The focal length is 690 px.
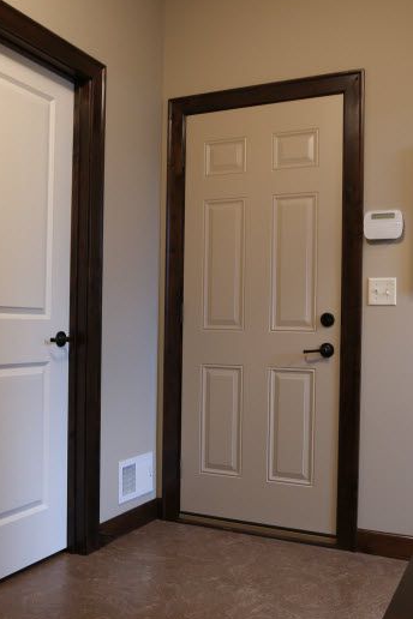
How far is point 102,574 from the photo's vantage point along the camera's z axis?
2.69 m

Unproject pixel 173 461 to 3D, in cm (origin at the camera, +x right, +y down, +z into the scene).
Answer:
(-17, 77, 346)

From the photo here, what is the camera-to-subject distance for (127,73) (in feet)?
10.7

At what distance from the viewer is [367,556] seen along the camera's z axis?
2975mm

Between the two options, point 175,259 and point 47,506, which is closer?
point 47,506

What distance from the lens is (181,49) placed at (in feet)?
11.5

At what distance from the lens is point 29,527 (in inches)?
107

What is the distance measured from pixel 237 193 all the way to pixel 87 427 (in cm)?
133

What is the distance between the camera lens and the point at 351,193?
3.08 m

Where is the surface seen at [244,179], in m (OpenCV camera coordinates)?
(0.18, -0.63, 3.35)

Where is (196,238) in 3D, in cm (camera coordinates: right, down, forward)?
(-5, -36, 346)

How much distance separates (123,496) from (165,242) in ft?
4.15

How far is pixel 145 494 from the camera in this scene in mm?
3391

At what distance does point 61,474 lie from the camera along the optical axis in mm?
2914

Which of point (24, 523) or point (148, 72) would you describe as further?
point (148, 72)

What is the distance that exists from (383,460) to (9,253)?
1.80 meters

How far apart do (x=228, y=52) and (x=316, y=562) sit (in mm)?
2410

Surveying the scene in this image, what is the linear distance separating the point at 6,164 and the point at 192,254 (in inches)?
44.6

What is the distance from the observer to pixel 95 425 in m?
2.96

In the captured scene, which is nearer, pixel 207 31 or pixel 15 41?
pixel 15 41

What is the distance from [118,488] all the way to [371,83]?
7.11ft
